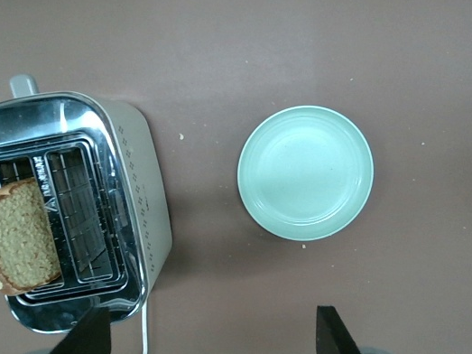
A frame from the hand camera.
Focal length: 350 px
Toward which side of the frame must the mint-green plate seen at <304, 167> be moved to get to the slice? Say left or right. -> Left.
Considering only the image's vertical axis, to reach the slice, which way does the toaster need to move? -> Down.
Hey, are your fingertips off to the left of the toaster? Write 1 for yes and 0 for no. -> 0
Would you say the mint-green plate seen at <304, 167> is farther from the viewer than the slice, or closer to the viewer? -> Farther.
Relative to the mint-green plate seen at <304, 167>, is the toaster farther from or closer to the camera? -> Closer.
On the screen, to get to the slice, which vertical direction does the mint-green plate seen at <304, 167> need to take? -> Down.
